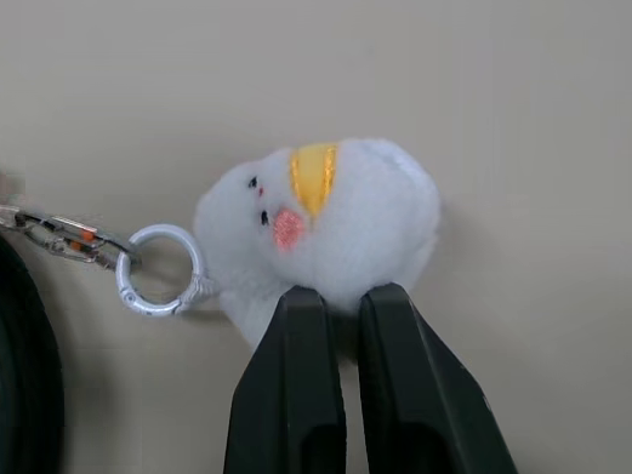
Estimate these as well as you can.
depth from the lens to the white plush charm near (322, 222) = 0.089 metres
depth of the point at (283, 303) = 0.080 metres
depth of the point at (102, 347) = 0.113 metres
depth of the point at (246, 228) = 0.098 metres
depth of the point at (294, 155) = 0.096 metres
